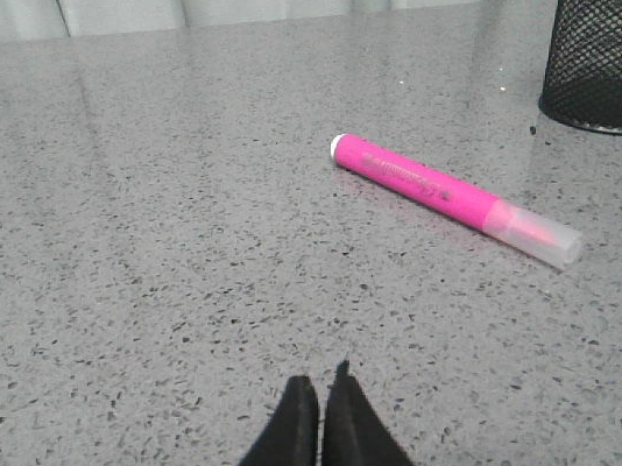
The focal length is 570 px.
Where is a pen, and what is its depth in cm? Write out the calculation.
Pixel: (550, 241)
Opposite edges: (447, 214), (463, 182)
Apparent span = √((463 - 447)² + (214 - 182)²) = 36 px
Real span ≈ 1.5 cm
Depth = focal length · real span / apparent span = 570 · 1.5 / 36 = 23.8 cm
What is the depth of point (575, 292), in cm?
20.6
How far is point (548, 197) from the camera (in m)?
0.260
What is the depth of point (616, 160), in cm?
28.4
